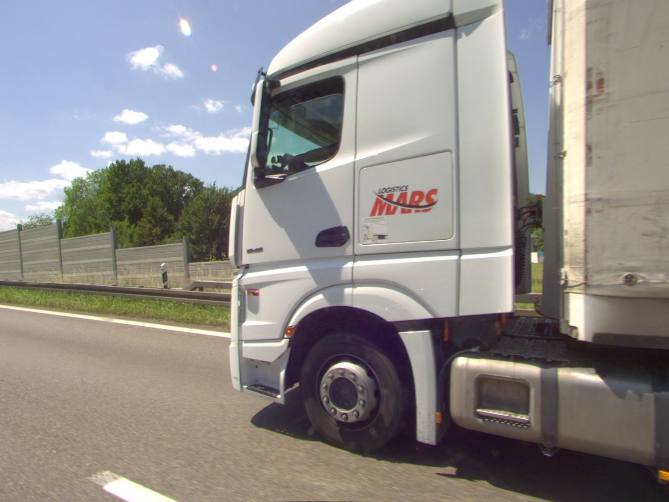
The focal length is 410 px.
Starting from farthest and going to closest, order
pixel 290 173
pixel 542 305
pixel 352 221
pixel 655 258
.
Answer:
pixel 290 173 > pixel 352 221 > pixel 542 305 > pixel 655 258

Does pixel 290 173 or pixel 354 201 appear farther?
pixel 290 173

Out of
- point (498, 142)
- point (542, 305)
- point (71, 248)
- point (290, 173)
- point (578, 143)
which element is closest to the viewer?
point (542, 305)

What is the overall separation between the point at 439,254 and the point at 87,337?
7611mm

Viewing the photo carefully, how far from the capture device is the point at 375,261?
10.4 feet

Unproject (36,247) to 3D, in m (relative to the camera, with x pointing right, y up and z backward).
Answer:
(-13.86, 0.18, -18.42)

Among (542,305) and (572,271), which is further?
(572,271)

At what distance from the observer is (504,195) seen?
2.77 meters

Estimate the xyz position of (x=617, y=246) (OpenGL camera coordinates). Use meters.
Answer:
(1.62, 0.02, -2.44)

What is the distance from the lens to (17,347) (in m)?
7.02

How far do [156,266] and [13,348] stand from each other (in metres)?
7.28

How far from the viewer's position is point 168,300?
10192mm

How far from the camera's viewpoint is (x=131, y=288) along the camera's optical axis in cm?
1126

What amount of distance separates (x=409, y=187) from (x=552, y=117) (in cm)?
97

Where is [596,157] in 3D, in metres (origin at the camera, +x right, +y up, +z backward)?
(1.90, 0.65, -3.09)

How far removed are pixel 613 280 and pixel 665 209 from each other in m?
0.44

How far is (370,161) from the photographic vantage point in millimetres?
3165

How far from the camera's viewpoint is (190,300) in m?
10.0

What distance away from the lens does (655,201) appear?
2340 mm

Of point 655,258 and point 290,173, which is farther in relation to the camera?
point 290,173

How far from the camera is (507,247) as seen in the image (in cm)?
274

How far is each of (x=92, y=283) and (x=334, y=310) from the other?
41.5ft

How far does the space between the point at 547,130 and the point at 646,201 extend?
641mm
